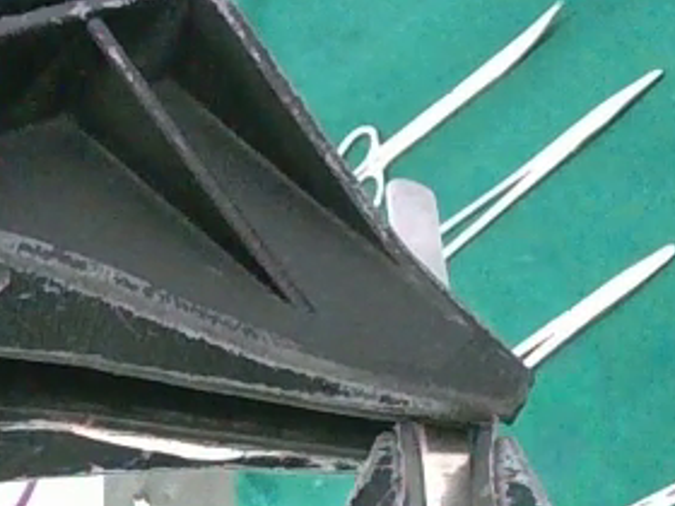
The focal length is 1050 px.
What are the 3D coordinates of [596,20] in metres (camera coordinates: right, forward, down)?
(0.100, 0.400, -0.089)

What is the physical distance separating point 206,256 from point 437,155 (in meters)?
0.306

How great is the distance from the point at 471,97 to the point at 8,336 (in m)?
0.336

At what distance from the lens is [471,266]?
40.0 cm

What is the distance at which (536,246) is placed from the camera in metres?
0.377

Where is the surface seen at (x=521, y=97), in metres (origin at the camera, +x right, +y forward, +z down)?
(0.074, 0.415, -0.062)

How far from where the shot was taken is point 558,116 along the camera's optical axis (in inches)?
15.55

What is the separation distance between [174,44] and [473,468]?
8.1cm

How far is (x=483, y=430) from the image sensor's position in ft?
0.473

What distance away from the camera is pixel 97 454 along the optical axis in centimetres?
14.5

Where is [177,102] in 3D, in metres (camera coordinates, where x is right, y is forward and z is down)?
(-0.023, 0.163, -0.022)

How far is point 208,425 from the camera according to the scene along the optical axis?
0.145 m

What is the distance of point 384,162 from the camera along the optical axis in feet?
1.529

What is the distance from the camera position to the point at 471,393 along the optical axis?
148 mm

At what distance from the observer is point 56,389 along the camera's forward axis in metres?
0.139

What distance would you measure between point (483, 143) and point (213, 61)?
0.891ft

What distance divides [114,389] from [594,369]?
22.7 centimetres
